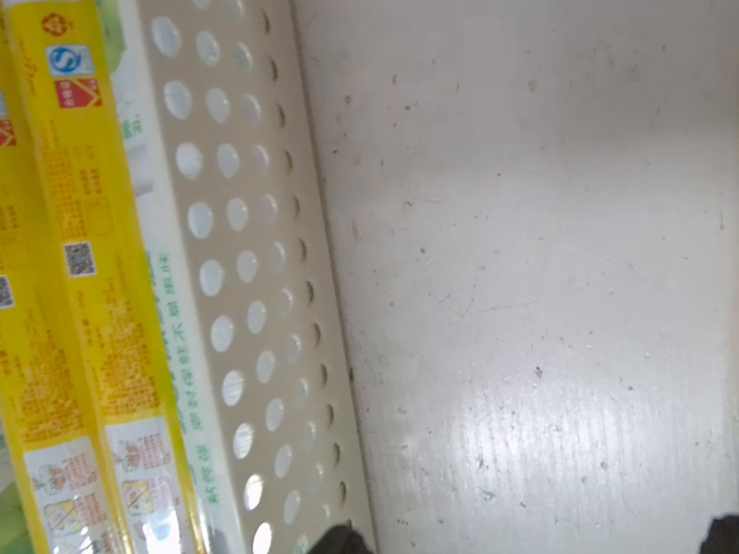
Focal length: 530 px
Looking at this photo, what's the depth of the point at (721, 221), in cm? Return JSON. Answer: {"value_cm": 16.3}
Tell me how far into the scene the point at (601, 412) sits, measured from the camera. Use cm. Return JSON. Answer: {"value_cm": 19.2}
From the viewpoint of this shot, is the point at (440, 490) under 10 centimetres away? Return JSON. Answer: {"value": false}
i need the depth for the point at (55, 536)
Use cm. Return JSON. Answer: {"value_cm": 24.6}
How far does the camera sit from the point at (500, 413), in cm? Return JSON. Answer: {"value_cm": 20.9}
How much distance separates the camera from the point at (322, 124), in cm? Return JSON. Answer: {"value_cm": 21.5}
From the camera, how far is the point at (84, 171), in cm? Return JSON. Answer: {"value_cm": 21.0}
